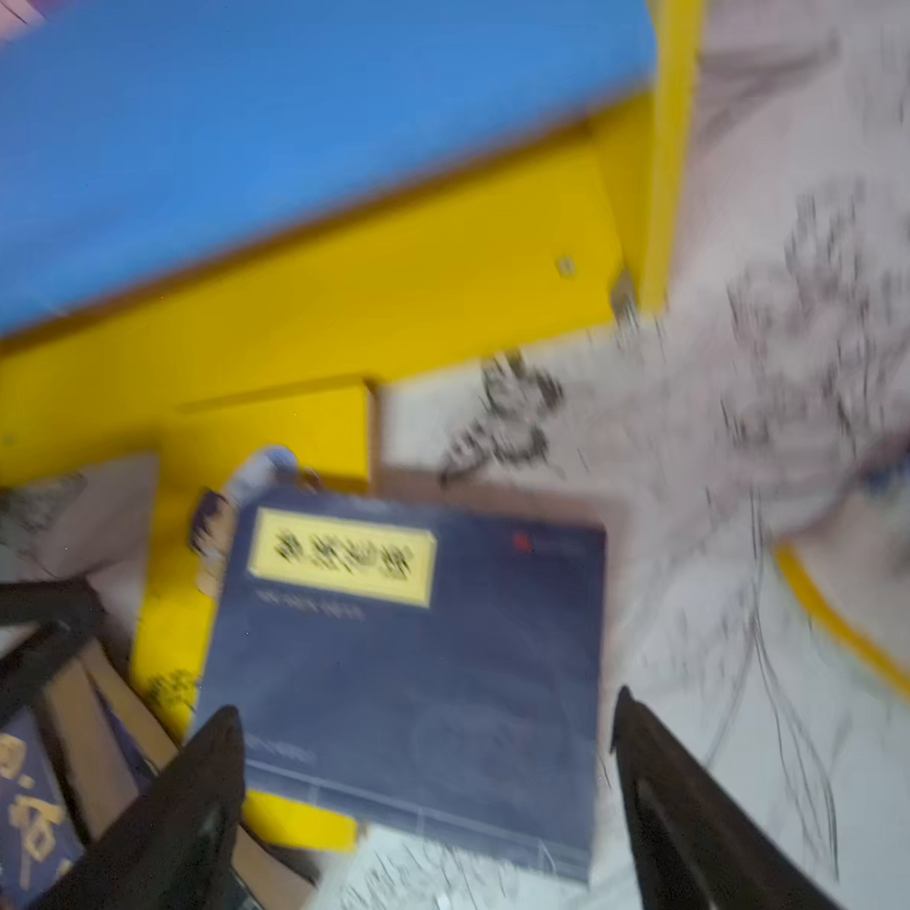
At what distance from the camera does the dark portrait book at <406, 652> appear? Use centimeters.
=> 23.2 centimeters
